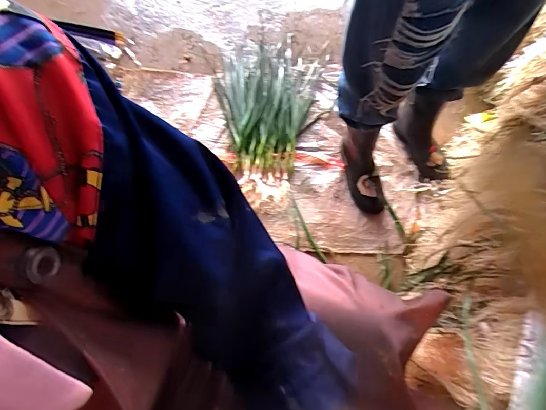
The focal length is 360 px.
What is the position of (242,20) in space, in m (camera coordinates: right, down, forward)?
(-0.087, -0.560, 1.106)

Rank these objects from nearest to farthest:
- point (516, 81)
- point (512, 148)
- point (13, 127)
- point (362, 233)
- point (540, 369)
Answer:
1. point (13, 127)
2. point (540, 369)
3. point (512, 148)
4. point (516, 81)
5. point (362, 233)

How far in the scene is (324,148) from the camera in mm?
976

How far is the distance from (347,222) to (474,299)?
0.421 m

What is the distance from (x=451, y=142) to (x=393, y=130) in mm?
158

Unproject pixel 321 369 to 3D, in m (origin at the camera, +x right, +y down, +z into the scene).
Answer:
(0.042, 0.138, 0.301)

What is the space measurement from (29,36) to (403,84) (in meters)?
0.515

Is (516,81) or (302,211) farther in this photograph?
(302,211)

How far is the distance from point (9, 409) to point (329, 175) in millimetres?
842

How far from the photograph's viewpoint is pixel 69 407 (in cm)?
17.3

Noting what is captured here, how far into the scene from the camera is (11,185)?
0.552 feet

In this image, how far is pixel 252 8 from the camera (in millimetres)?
1100

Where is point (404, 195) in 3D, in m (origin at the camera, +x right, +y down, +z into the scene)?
(0.347, -0.025, 0.919)

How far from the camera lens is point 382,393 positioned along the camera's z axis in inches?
14.70

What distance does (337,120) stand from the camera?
0.986 metres

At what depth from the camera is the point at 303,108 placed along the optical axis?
3.312 feet

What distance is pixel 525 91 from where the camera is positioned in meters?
0.622

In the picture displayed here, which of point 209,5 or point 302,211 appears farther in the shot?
point 209,5

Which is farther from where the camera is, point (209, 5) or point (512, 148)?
point (209, 5)

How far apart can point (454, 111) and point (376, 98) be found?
1.793 ft

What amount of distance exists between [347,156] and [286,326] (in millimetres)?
715

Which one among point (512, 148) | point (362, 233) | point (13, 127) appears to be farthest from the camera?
point (362, 233)

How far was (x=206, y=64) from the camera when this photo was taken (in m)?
1.063
